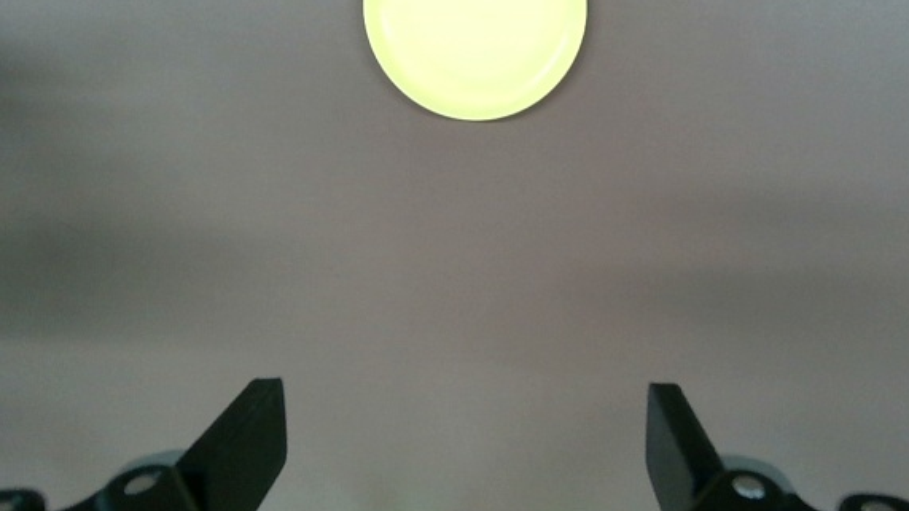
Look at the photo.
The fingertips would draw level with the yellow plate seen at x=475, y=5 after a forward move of 380 millimetres.
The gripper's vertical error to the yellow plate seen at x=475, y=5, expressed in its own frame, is 160 millimetres up.
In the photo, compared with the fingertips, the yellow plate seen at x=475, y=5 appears higher.
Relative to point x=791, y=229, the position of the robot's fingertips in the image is lower.
